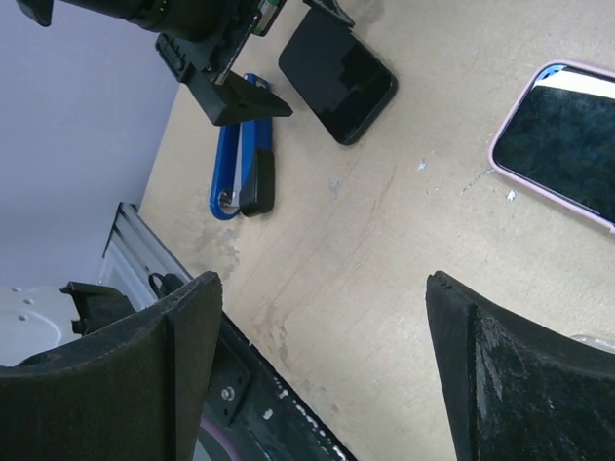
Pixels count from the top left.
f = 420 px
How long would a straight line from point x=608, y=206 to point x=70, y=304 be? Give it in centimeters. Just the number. 39.5
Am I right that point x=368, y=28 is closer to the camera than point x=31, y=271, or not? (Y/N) Y
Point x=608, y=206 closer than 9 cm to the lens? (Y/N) N
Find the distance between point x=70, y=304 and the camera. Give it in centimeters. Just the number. 36.2
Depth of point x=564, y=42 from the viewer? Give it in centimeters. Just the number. 25.3
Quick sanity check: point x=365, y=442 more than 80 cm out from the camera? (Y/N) N
